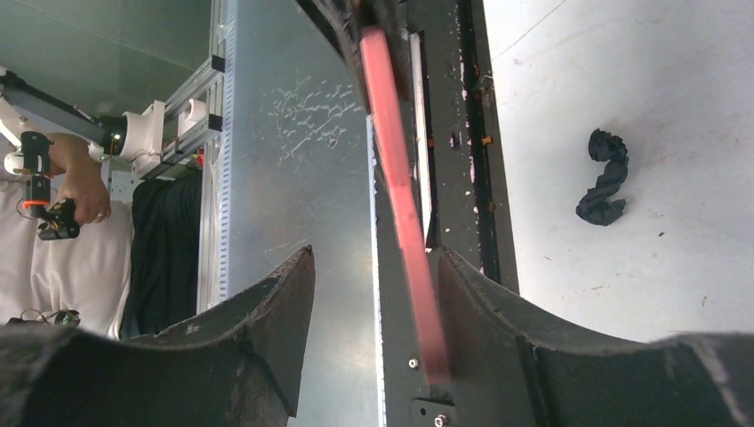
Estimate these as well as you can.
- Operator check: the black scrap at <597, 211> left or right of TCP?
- The black scrap at <597, 211>? right.
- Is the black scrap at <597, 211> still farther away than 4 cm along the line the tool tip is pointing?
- Yes.
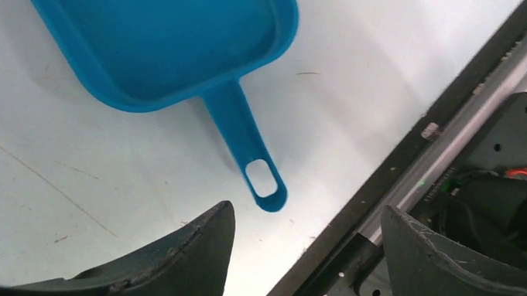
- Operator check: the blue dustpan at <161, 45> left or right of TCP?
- The blue dustpan at <161, 45>? left.
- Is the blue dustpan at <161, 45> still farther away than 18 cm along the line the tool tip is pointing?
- No.
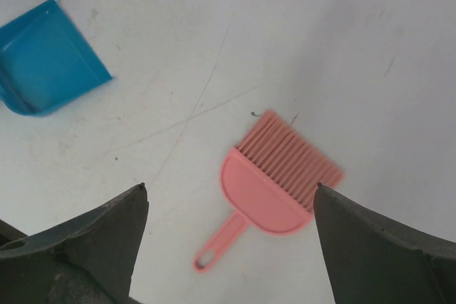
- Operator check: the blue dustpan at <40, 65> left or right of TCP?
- The blue dustpan at <40, 65>? left.
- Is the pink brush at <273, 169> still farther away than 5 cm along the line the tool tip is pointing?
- Yes.
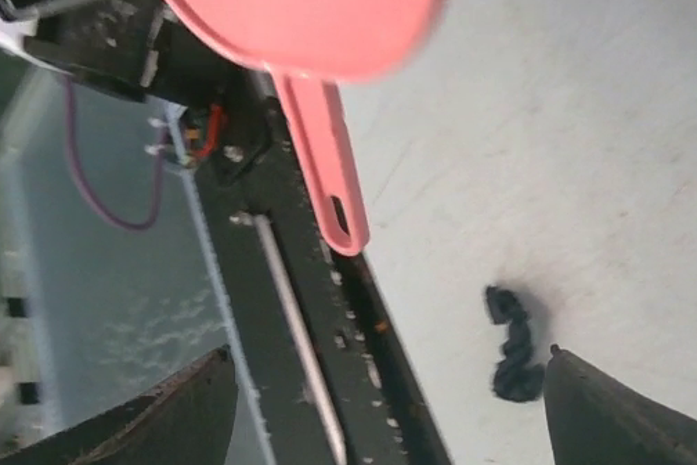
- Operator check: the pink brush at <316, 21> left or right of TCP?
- The pink brush at <316, 21>? left.
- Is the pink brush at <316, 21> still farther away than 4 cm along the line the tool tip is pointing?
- Yes.
